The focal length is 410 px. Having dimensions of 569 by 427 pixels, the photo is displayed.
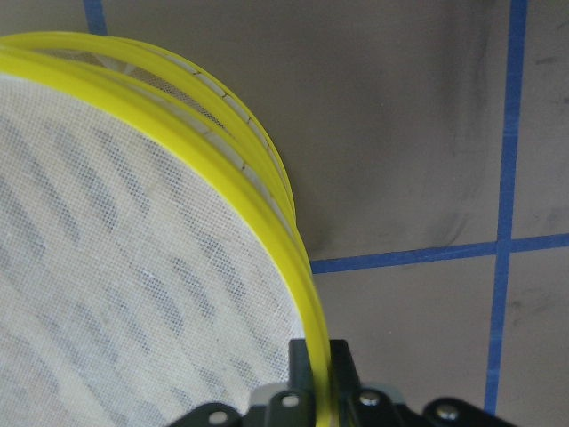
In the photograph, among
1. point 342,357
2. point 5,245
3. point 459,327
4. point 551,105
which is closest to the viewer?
point 342,357

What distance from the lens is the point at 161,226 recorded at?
0.519 ft

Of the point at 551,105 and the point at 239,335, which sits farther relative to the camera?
the point at 551,105

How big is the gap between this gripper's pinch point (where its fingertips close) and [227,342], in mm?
39

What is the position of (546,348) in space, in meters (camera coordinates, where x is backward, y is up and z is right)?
(-0.308, -0.104, 0.193)

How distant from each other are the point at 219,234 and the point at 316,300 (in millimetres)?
46

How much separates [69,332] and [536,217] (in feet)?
0.926

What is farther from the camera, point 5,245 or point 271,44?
point 271,44

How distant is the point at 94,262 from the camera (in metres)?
0.166

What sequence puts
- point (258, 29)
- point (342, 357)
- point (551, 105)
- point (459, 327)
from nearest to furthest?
1. point (342, 357)
2. point (258, 29)
3. point (551, 105)
4. point (459, 327)

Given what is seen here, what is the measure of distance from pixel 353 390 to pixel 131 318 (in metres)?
0.100

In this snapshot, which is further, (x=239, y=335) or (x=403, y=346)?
(x=403, y=346)

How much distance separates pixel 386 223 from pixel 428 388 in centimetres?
14.0

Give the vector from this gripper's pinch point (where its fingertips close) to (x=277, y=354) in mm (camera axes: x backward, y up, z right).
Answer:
(-8, 1, -16)

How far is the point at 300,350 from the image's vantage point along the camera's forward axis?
5.73 inches

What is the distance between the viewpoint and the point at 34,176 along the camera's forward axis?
155 mm

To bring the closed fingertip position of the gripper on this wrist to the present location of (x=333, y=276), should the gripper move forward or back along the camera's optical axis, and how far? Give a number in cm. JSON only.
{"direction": "forward", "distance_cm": 12.1}

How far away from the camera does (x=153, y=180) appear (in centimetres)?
15.1

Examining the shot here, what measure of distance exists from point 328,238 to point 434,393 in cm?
15.5

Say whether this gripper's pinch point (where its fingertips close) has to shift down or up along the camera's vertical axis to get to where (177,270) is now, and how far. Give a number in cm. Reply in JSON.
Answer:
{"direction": "up", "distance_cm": 3.6}

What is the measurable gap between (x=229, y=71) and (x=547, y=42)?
188mm

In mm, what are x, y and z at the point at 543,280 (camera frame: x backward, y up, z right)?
(-290, -50, 180)

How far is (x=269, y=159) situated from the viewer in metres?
0.226

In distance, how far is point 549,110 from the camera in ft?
0.833

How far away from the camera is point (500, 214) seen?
273 mm

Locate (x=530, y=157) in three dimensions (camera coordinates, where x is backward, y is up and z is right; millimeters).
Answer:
(-262, 34, 154)

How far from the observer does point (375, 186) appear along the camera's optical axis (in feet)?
0.862
